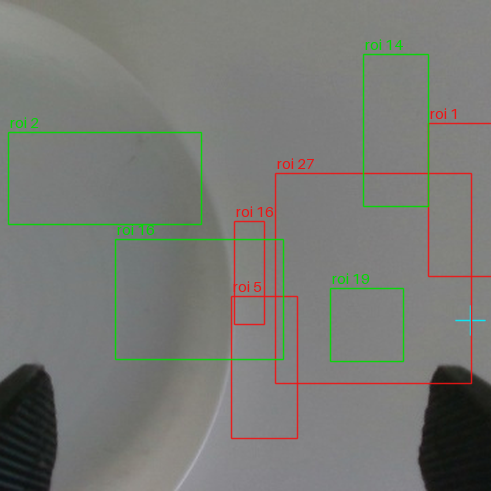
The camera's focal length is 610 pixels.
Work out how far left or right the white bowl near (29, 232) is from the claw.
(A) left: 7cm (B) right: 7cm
(A) left: 7cm
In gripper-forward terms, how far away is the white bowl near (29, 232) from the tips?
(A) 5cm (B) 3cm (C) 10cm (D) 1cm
(C) 10cm
